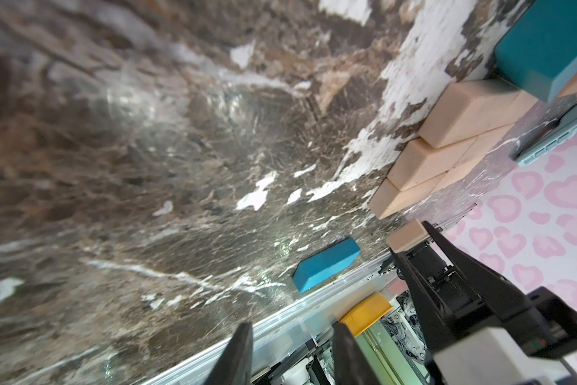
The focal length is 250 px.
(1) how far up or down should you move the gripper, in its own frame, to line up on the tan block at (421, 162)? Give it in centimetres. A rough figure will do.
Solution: Offset is 4 cm up.
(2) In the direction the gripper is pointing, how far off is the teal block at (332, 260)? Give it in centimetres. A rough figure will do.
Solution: About 10 cm along the axis.
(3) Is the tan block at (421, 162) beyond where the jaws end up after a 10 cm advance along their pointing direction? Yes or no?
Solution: no
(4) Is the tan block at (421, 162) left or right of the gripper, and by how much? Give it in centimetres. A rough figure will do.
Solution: Maybe 8 cm to the right.
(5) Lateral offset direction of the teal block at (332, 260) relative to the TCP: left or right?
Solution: Right for the teal block at (332, 260).
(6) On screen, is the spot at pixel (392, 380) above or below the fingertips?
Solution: In the photo, the spot at pixel (392, 380) is below the fingertips.
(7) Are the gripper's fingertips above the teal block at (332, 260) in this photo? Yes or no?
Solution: No.
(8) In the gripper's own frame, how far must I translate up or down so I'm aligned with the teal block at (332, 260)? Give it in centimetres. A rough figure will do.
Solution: You'd move 5 cm down.
